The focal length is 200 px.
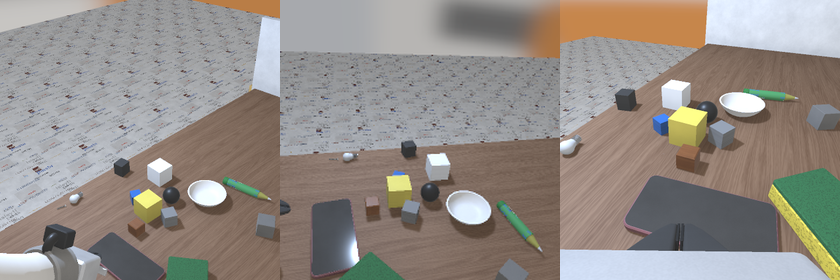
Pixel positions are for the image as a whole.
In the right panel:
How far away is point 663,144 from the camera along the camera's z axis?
1.046ft

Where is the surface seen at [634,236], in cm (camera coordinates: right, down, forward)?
(-6.5, 9.5, 19.9)

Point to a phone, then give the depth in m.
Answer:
(706, 212), 0.216 m

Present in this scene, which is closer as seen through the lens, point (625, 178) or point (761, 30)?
point (625, 178)

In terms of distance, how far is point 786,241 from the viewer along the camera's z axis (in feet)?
0.67

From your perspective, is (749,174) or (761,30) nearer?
(749,174)

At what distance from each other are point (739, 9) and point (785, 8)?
6.65 inches

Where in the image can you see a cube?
[688, 157]

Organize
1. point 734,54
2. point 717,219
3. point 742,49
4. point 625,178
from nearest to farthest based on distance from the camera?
point 717,219
point 625,178
point 734,54
point 742,49

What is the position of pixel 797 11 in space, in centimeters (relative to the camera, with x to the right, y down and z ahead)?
(35.6, -46.8, 76.3)

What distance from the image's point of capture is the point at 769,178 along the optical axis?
0.27 meters

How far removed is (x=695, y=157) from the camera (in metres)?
0.26

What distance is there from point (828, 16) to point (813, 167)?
0.72m

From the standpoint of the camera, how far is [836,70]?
67.4cm

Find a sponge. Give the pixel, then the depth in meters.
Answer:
(830,223), 0.193 meters

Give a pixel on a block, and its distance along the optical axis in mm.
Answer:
[687, 126], 290 mm

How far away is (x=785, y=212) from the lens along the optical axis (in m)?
0.22

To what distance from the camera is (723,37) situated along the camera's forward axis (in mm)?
887

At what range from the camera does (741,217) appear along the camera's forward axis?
0.21 meters

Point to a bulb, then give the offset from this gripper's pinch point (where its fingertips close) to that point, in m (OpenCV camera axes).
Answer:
[569, 144], offset (-0.171, -0.048, 0.151)

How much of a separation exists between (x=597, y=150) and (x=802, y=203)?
27.6 centimetres

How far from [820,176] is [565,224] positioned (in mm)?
282
